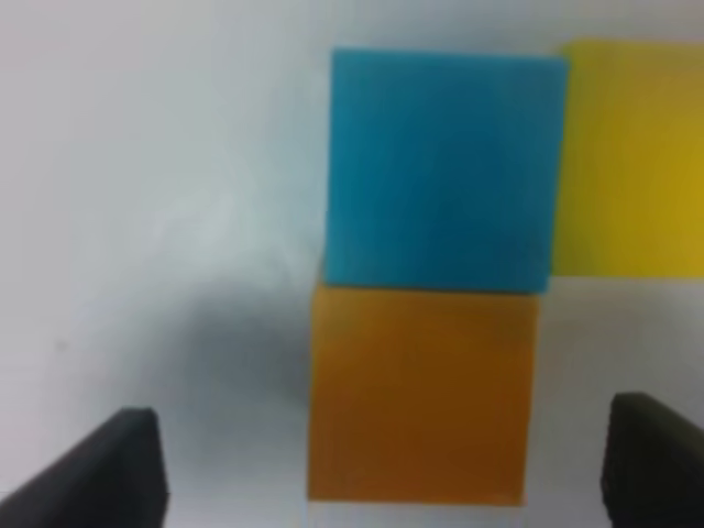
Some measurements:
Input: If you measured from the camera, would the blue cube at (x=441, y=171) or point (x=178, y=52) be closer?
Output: Going with the blue cube at (x=441, y=171).
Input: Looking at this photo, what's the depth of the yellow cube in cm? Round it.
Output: It's about 12 cm away.
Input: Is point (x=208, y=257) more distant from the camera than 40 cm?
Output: no
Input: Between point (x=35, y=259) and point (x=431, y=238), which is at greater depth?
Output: I'd go with point (x=35, y=259).
